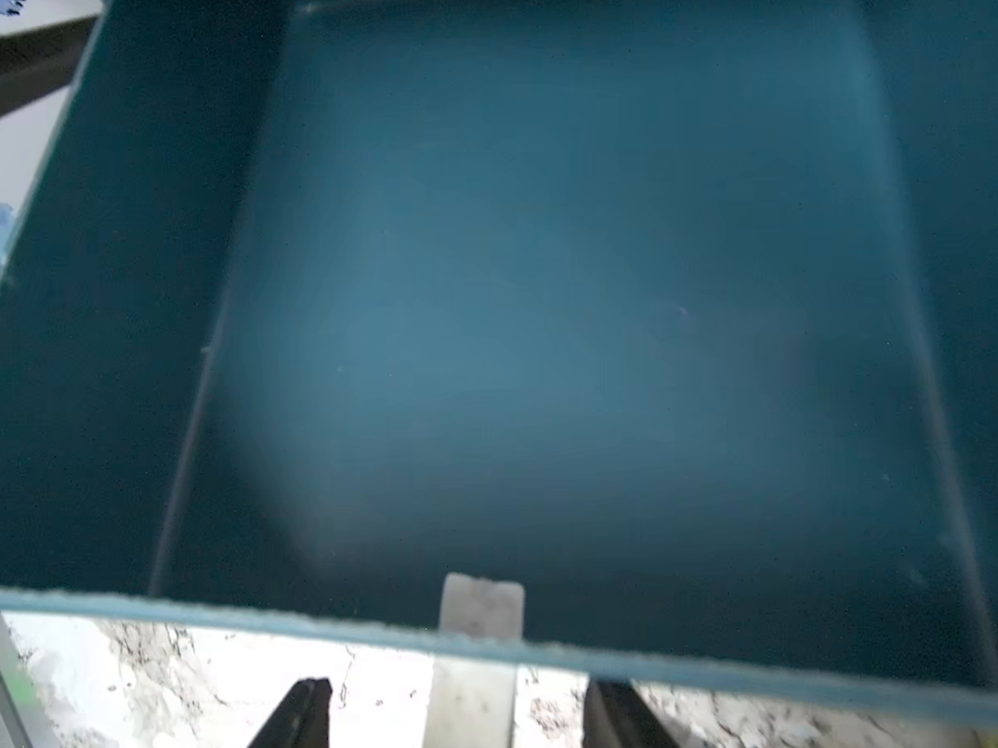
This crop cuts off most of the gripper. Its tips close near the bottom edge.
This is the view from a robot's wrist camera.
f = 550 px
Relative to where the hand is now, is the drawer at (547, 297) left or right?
right
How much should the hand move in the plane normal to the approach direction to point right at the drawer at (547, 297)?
right: 2.5 cm, up: 4.8 cm
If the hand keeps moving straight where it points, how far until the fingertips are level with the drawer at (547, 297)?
approx. 7.3 cm
